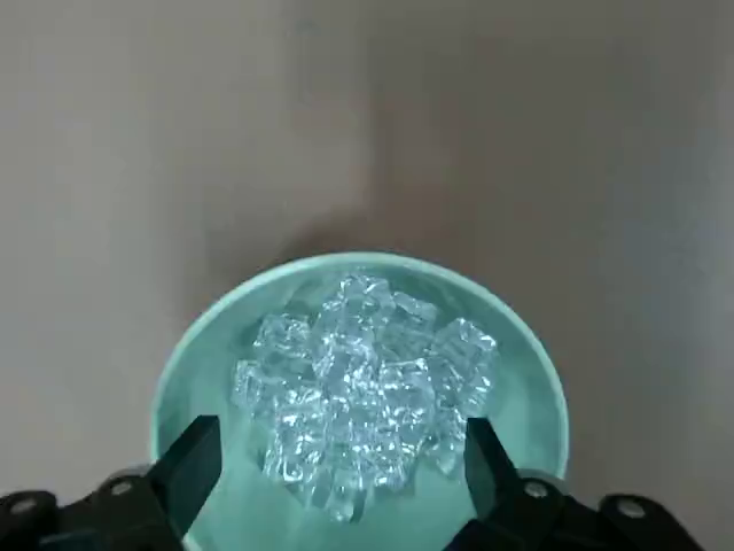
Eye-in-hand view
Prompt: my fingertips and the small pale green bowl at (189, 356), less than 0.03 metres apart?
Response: no

